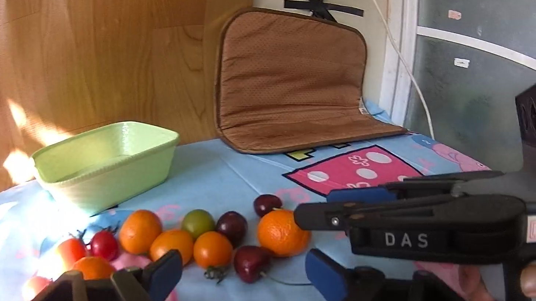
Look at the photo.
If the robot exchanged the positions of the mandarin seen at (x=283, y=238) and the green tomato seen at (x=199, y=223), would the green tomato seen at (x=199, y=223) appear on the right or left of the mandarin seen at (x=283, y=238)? right
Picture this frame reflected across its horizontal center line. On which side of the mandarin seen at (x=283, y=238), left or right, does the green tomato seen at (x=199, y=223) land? left
